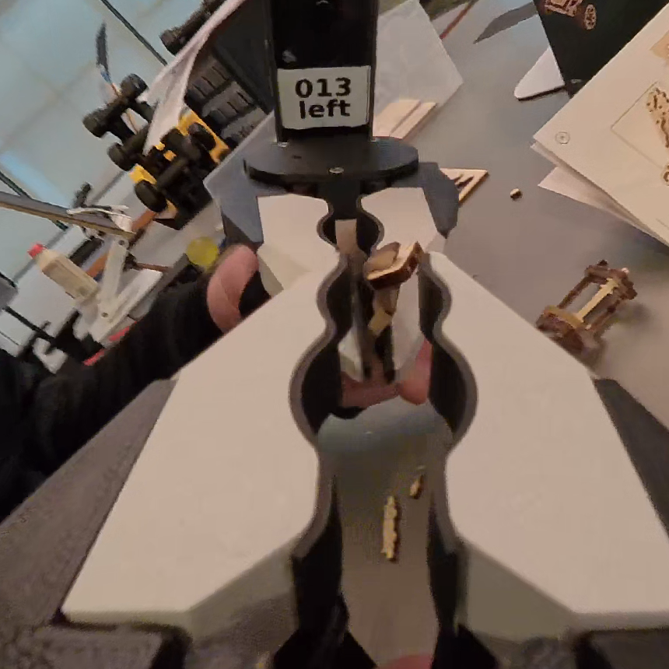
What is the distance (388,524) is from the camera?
281 mm

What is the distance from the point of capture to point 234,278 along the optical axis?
27.3cm

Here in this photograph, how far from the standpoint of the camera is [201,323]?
330mm

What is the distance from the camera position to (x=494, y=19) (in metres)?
0.781

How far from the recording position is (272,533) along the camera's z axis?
0.073 metres

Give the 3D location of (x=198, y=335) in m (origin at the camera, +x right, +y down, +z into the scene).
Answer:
(-0.069, 0.001, 0.334)

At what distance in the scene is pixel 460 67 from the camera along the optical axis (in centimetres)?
73.2

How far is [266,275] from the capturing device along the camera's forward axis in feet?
0.664

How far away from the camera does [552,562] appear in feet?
0.221

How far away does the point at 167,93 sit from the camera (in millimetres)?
892
